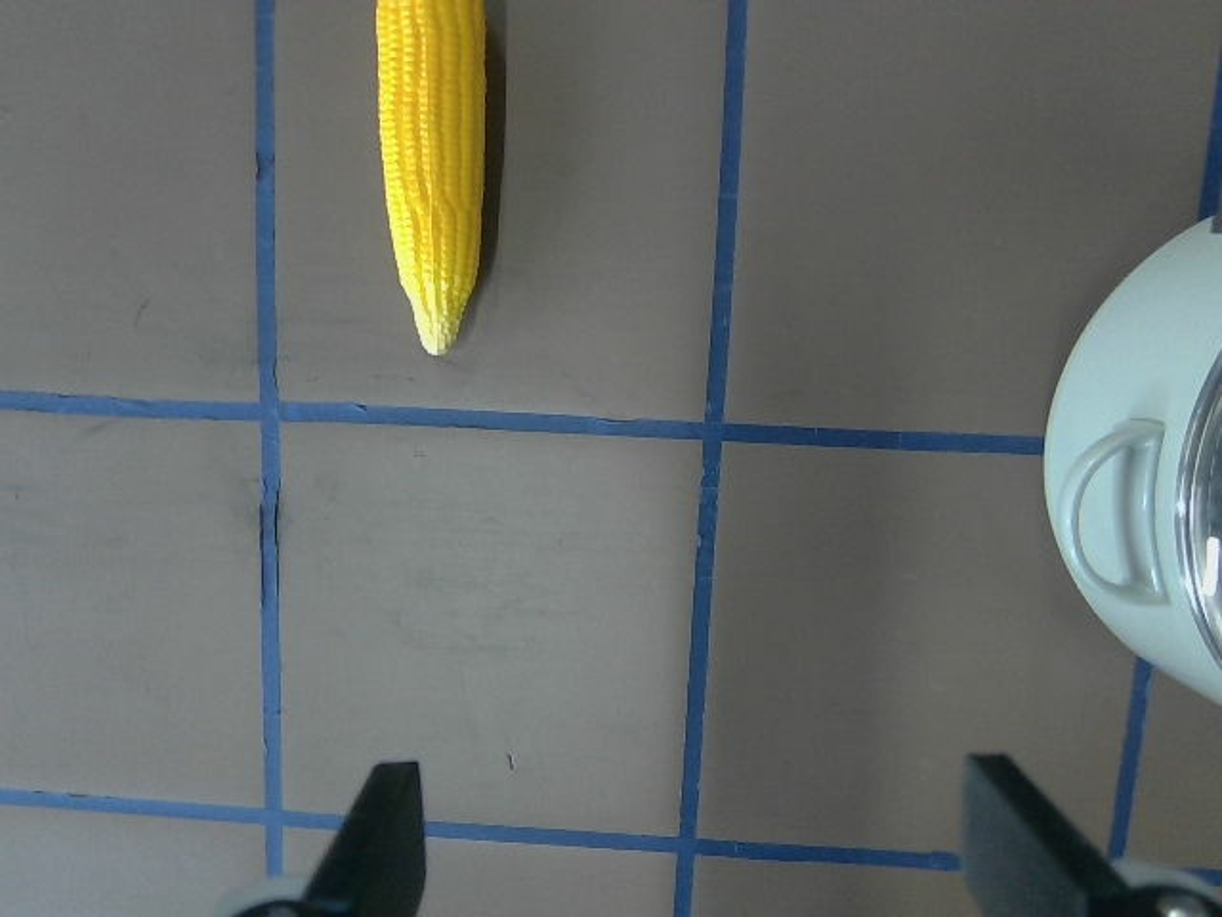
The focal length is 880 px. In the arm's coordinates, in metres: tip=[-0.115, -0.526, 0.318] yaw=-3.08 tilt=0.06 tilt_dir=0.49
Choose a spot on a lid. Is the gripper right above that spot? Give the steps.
Lid: pixel (1190, 530)
Spot straight below the gripper: (672, 492)
Offset right in the image: about 0.195 m
Offset up in the image: about 0.008 m, after correcting for the viewing angle (in raw pixels, the point is below the landing spot)
Image right, in the arm's axes = (cos(yaw), sin(yaw)) = (cos(-3.08), sin(-3.08)) = (-0.998, -0.062)
Image up, in the arm's axes = (-sin(yaw), cos(yaw)) = (0.062, -0.998)
Move = offset right * image right + offset up * image up = 0.195 * (-0.998, -0.062) + 0.008 * (0.062, -0.998) = (-0.194, -0.020) m
Goal = tip + move = (-0.115, -0.526) + (-0.194, -0.020) = (-0.309, -0.546) m
Length of the move = sqrt((-0.194)^2 + (-0.020)^2) = 0.195 m
Lined up (within 0.02 m)? 0.195 >= 0.02, so no
